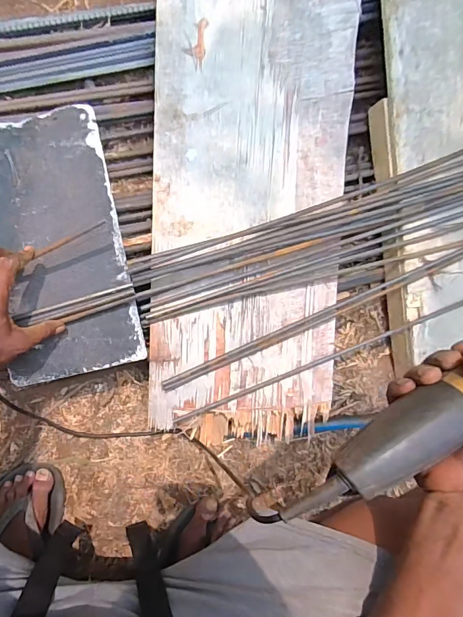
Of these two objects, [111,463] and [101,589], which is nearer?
[101,589]

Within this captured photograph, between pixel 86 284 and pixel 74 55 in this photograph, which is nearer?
pixel 86 284

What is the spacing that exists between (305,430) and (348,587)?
0.305 m

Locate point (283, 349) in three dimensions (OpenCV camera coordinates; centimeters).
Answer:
(7.8, 7.4, 66.2)

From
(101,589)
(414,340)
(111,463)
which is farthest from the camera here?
(414,340)

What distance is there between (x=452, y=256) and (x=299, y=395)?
13.09 inches

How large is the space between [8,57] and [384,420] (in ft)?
2.348

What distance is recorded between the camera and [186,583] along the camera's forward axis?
0.402 m

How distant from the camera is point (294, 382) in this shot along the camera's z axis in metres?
0.660

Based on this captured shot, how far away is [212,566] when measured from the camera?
418mm

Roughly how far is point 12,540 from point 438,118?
3.040 ft

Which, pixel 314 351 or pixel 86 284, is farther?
pixel 314 351

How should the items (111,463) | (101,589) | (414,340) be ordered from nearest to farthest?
(101,589), (111,463), (414,340)

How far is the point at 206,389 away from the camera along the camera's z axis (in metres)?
0.623

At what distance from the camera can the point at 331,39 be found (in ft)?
2.374

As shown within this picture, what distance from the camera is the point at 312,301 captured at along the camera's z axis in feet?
2.256

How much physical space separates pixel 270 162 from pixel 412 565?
1.863 feet

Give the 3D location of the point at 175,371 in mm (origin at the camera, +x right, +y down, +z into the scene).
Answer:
(-90, 104, 610)

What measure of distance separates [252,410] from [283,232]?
0.918 feet

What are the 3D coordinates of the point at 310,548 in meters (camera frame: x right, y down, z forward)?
(0.083, 0.256, 0.399)

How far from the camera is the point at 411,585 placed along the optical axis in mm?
320

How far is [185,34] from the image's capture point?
0.666m

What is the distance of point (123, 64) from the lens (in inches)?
26.70
